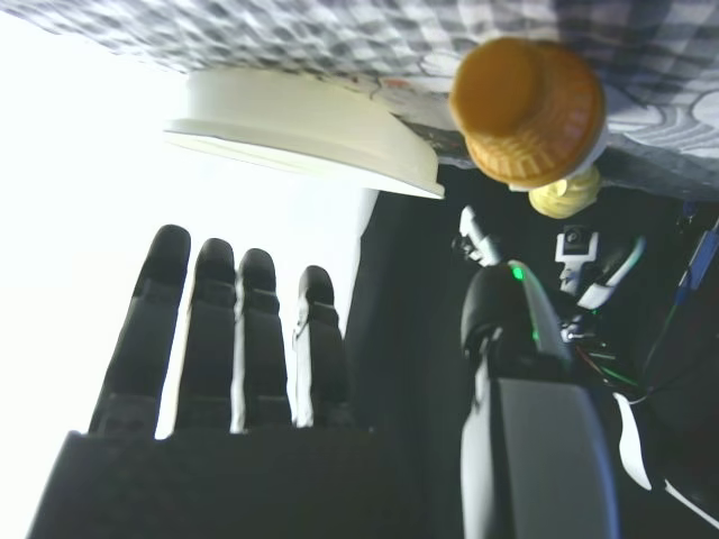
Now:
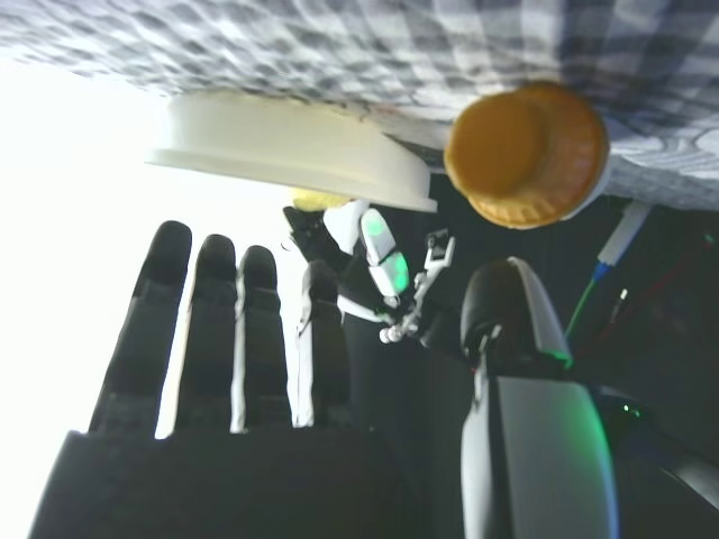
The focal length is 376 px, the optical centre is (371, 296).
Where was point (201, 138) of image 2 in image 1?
[218, 108]
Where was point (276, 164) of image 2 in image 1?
[289, 134]
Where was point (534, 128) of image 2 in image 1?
[531, 68]
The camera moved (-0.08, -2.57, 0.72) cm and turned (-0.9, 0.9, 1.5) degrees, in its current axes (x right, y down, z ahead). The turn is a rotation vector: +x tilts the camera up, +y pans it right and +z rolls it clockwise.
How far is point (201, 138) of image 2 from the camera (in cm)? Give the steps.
In image 1: (218, 108)
Lens distortion: small
Without the rotation = (218, 108) rotated by (0.9, -0.9, -1.5) degrees = (205, 103)
Parallax in y = 103 - 138 = -35 px
Pixels from centre = 103 - 296 = -193 px
Depth = (focal length * move down - pixels from centre * move ahead) / parallax = (376 * (-2.57) - (-193) * 0.72) / (-35) = (-966.32 - (-138.96)) / (-35) = -827.36 / (-35) = 23.6 cm
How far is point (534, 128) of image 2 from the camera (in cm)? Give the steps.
In image 1: (531, 68)
Lens distortion: small
Without the rotation = (531, 68) rotated by (0.9, -0.9, -1.5) degrees = (519, 57)
Parallax in y = 57 - 128 = -71 px
Pixels from centre = 57 - 296 = -239 px
Depth = (focal length * move down - pixels from centre * move ahead) / parallax = (376 * (-2.57) - (-239) * 0.72) / (-71) = (-966.32 - (-172.08)) / (-71) = -794.24 / (-71) = 11.2 cm
